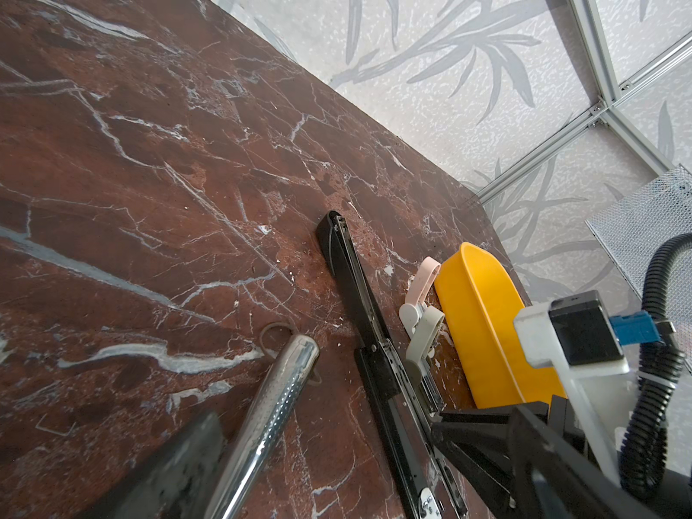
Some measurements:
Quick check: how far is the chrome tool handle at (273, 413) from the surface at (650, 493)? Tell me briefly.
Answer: About 8.0in.
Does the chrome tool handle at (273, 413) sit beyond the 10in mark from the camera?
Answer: No
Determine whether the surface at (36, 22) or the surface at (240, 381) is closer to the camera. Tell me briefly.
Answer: The surface at (240, 381) is closer to the camera.
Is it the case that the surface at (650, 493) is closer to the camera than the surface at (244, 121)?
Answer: Yes
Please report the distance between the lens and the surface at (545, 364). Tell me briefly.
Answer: About 6.5in.
